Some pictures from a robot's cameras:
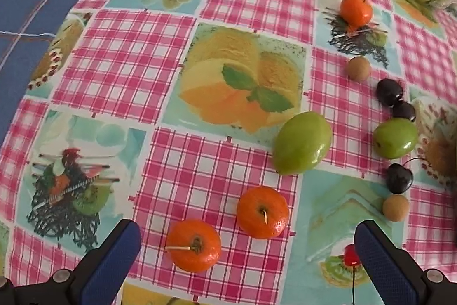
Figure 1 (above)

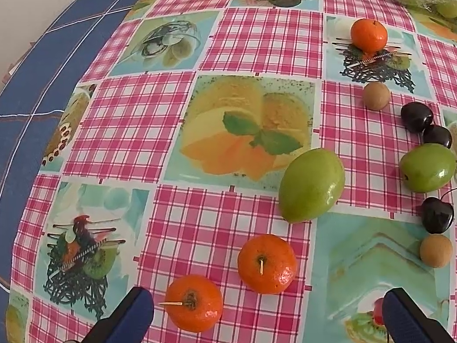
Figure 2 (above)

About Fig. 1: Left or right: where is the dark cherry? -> right
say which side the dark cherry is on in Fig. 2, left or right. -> right
